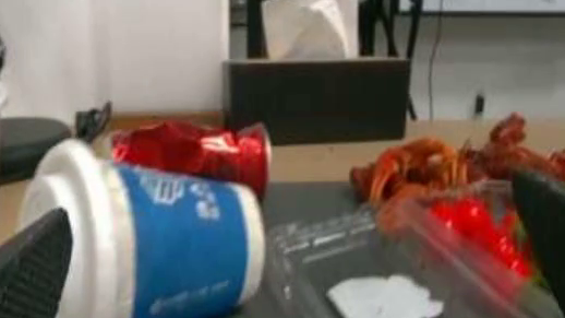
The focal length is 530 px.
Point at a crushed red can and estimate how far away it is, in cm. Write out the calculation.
Location: (184, 148)
Opposite edges: (136, 129), (270, 164)
Size in the image = √((270 − 136)² + (164 − 129)²) = 138 px
Physical size ≈ 11.5 cm
Distance = focal length × physical size / size in the image = 530 × 11.5 / 138 = 44.2 cm
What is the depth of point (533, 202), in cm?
11.3
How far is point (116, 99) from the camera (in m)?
0.71
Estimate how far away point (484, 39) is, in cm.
274.5
